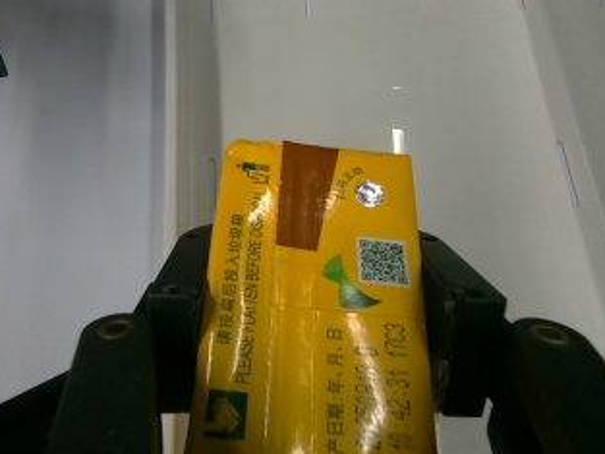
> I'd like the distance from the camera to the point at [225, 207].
3 in.
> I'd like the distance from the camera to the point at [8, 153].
8 in.
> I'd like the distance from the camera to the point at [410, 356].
3 in.
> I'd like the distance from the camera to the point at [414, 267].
3 in.
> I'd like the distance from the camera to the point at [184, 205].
7 in.
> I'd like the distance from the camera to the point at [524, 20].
10 in.
